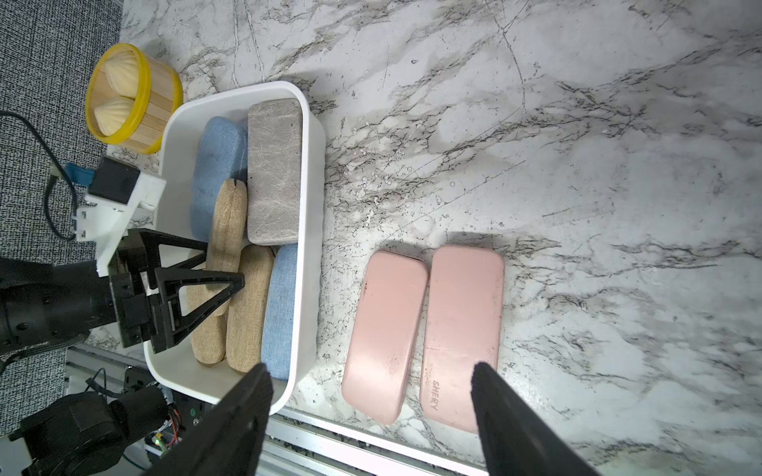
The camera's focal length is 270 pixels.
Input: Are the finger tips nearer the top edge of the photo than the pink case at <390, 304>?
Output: no
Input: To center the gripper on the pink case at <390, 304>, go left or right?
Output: right
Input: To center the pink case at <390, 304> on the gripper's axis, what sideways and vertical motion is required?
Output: right 18 millimeters, then down 107 millimeters
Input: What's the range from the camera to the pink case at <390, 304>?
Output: 290 millimeters
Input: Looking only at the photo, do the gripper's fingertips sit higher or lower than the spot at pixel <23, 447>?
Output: higher
